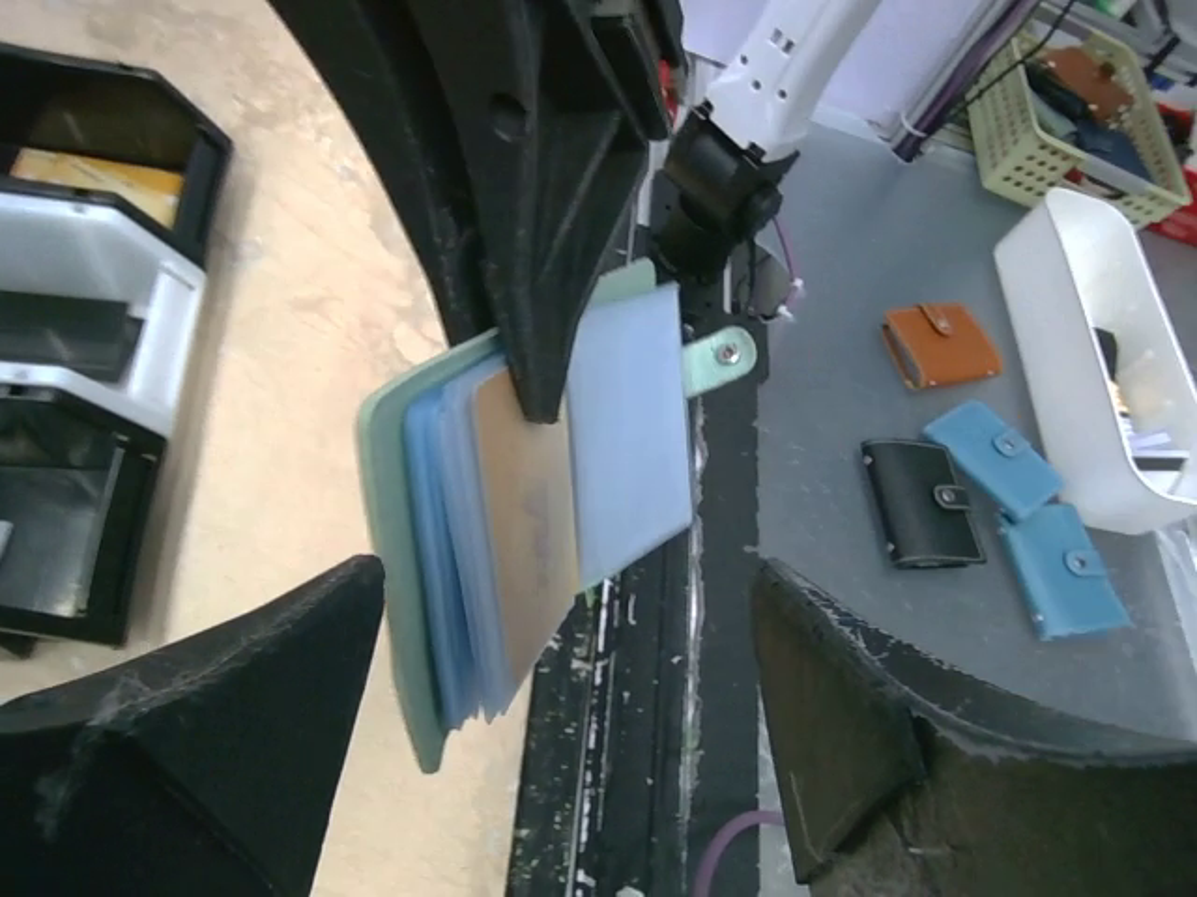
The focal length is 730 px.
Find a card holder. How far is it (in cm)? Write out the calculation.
Position in the image: (921, 496)
Endpoints: (906, 441), (939, 567)
Apparent size = √((939 - 906)² + (567 - 441)²) = 130 px
Physical size ≈ 10.5 cm
Distance from the camera = focal length · physical size / apparent size = 730 · 10.5 / 130 = 59.0 cm
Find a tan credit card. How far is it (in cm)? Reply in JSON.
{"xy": [520, 456], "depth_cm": 18.9}
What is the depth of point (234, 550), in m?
0.426
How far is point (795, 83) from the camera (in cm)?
45.7
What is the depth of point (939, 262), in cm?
73.8
